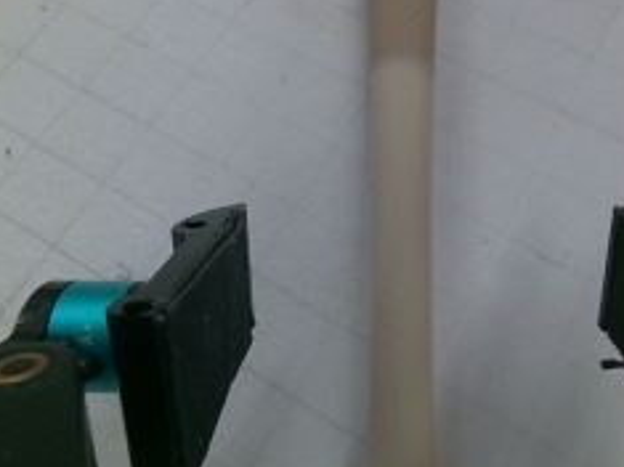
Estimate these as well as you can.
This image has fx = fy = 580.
farther from viewpoint point (x=296, y=401) vs point (x=195, y=46) = point (x=195, y=46)
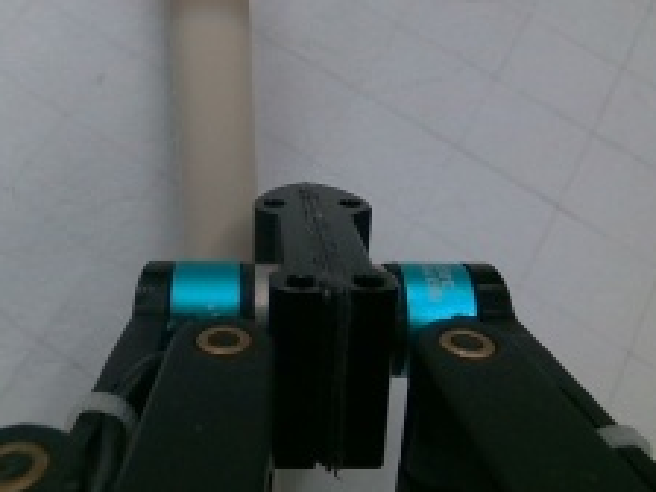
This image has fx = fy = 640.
farther from viewpoint point (x=358, y=253) vs point (x=607, y=171) = point (x=607, y=171)
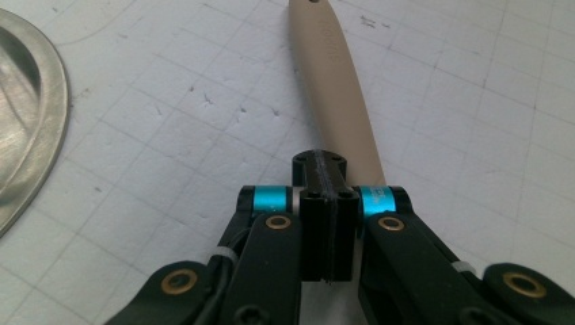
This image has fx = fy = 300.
farther from viewpoint point (x=168, y=168) vs point (x=516, y=94) = point (x=516, y=94)
